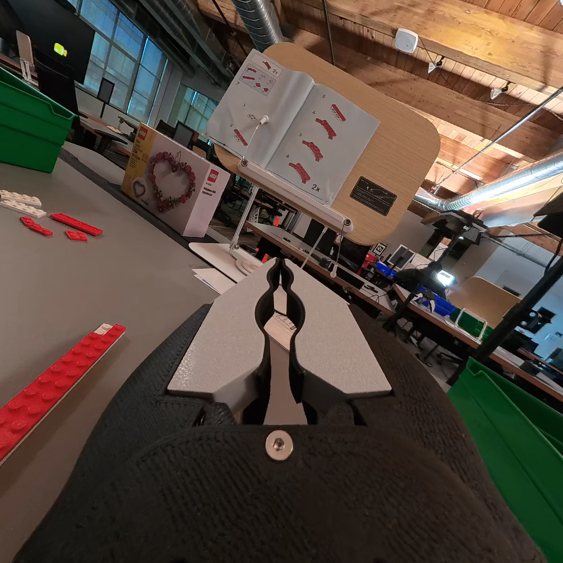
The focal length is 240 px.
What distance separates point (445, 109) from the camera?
11.547 ft

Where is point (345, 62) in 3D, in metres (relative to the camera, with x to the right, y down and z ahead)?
(1.041, -3.584, 3.857)

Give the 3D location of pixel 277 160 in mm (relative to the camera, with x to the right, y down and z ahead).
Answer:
(-7, -199, 389)

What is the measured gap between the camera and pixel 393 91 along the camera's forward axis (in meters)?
3.71

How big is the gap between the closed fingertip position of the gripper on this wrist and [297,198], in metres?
0.26

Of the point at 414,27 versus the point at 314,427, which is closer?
the point at 314,427

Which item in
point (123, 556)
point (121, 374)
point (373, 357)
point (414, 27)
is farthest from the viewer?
point (414, 27)

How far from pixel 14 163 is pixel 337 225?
1.599 feet

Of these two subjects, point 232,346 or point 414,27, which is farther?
point 414,27

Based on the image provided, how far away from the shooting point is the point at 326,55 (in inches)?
154.85

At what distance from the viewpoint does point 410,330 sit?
4.25 meters

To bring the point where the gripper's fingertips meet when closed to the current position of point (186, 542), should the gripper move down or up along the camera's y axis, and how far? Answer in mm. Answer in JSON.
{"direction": "down", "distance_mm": 56}

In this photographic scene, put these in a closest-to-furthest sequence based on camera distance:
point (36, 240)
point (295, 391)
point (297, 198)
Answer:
point (295, 391)
point (36, 240)
point (297, 198)

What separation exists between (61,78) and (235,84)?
219.4 cm

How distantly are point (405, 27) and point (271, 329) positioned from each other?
383.8 centimetres

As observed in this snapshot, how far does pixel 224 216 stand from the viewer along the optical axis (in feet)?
14.83

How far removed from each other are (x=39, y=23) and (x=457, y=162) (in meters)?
7.65

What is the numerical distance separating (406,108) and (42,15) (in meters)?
6.69

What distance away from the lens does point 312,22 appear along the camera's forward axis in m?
3.73

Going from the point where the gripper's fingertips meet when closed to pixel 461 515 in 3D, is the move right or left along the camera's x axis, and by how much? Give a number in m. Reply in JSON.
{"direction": "right", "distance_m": 0.032}

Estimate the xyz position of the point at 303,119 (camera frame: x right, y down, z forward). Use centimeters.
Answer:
(3.6, -26.7, 38.9)

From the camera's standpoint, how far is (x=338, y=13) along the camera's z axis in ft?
9.23

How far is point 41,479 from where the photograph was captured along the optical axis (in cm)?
10.2

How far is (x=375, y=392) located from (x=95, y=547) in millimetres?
63

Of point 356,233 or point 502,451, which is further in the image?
point 356,233

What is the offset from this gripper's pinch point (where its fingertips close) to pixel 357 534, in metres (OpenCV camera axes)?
(0.013, 0.055, -0.114)

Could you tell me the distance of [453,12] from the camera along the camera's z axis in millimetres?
2405
